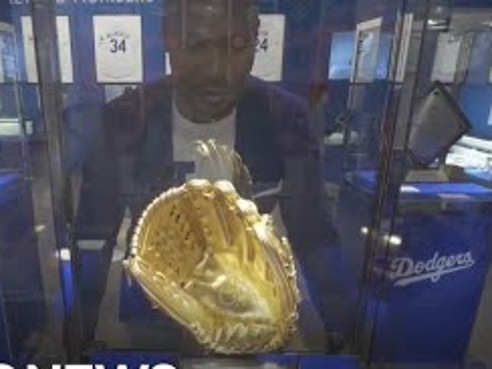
how far between pixel 361,158 and the dodgers logo sign seen at 428,267
In m, please.
0.55m
Along the viewing direction, how far away is the dodgers logo sign seen at 428,267 (m)?
2.13m
How much distance separates the camera from pixel 361,158 (m)?
2.15m
distance from camera to pixel 402,184 (m)?
2.02m
Report the point-to-point distance between pixel 301,132 and pixel 271,107. In m, please.
0.17m
How far away from the viewer does pixel 301,132 sit (m)?
1.95m
